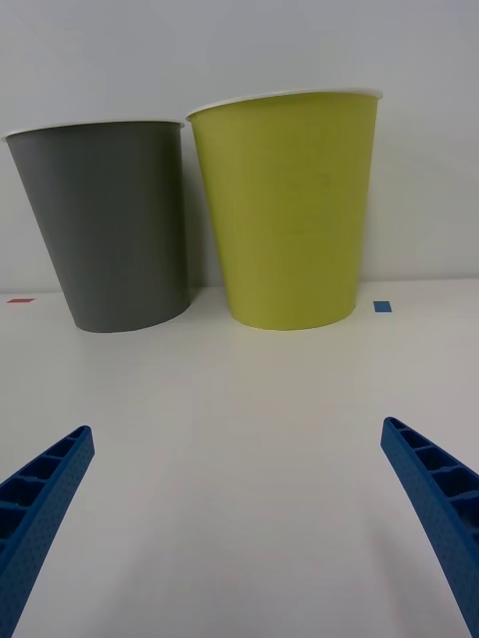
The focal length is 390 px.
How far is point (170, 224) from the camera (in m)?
0.467
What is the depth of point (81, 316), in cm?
48.7
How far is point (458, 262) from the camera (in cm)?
54.5
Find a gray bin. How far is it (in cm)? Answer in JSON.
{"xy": [112, 220], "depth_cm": 42.1}
